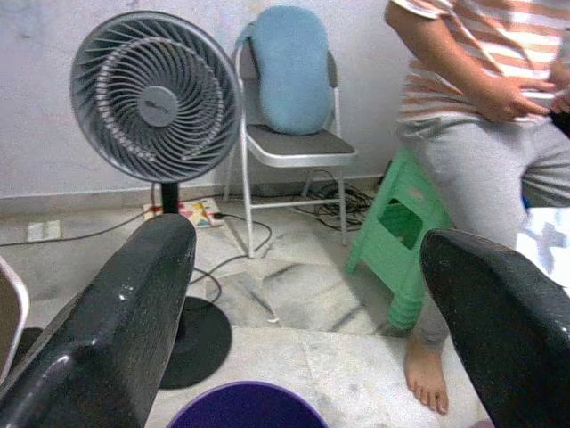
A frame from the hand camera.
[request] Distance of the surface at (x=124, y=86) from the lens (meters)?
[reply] 0.551 m
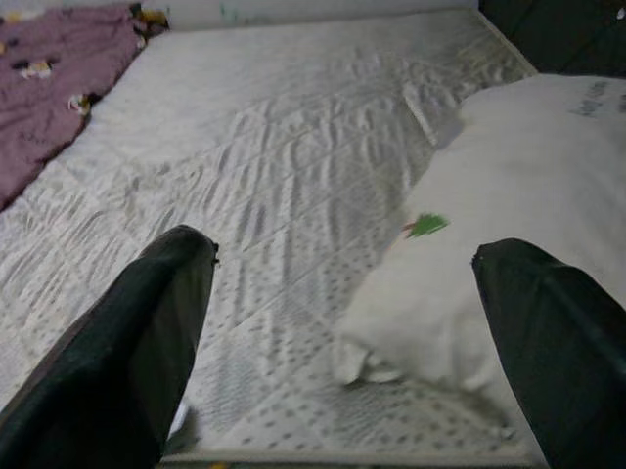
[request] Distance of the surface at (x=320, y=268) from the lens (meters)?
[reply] 0.560 m
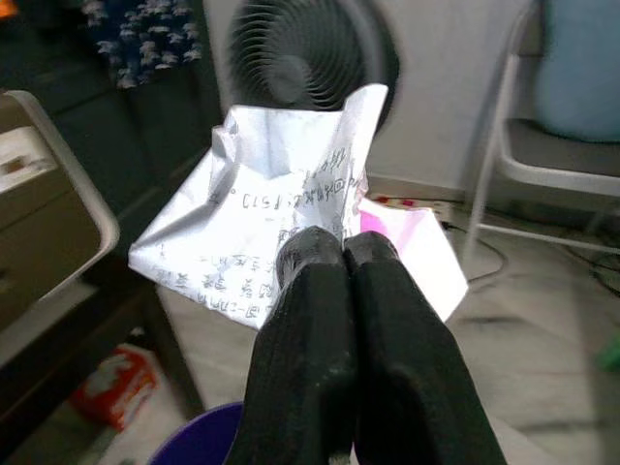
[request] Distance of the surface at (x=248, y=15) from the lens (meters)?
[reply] 0.539 m
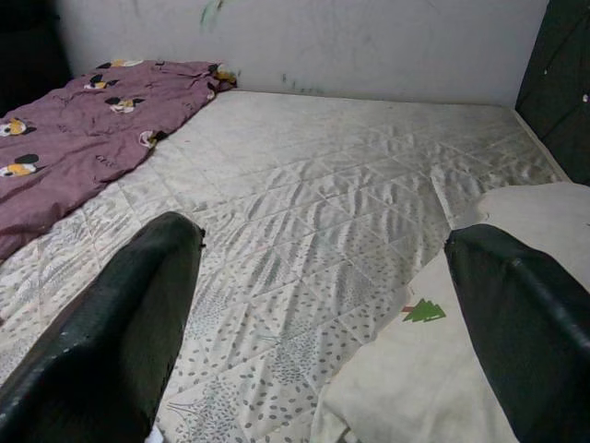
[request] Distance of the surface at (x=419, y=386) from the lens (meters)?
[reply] 0.348 m
